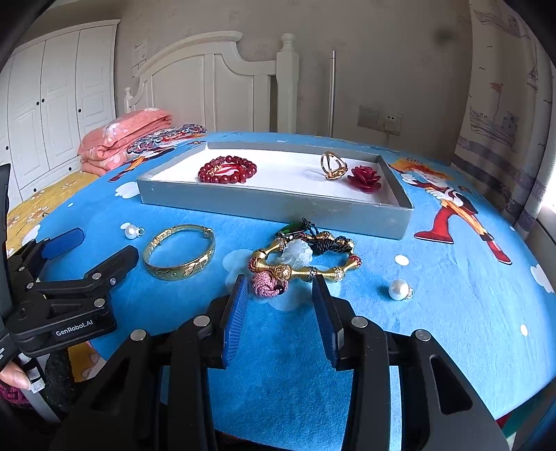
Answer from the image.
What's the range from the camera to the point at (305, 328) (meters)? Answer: 0.108
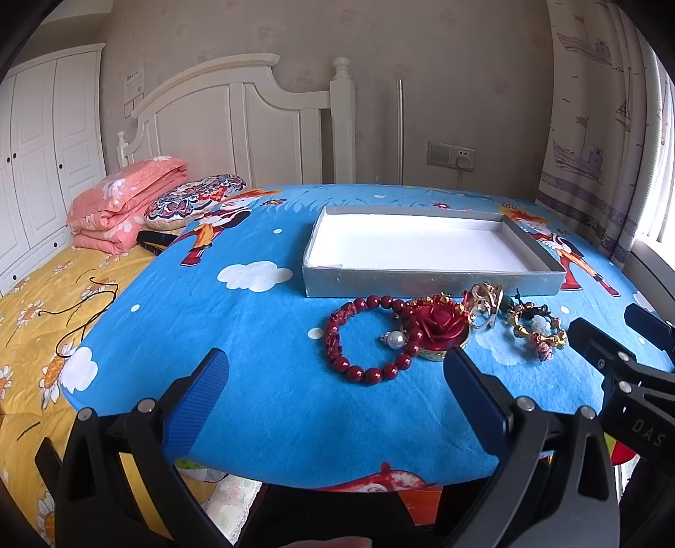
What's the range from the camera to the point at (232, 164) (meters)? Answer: 0.989
